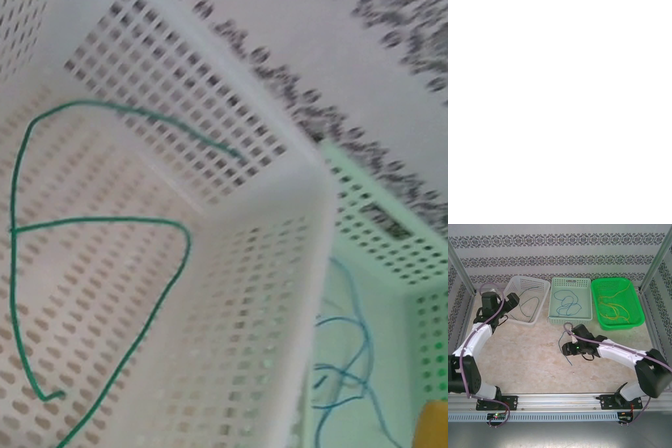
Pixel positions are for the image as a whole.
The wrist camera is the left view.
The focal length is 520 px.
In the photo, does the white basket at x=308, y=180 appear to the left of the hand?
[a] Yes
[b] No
b
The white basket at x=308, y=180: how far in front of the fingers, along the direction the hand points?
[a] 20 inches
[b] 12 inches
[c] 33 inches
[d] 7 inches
b
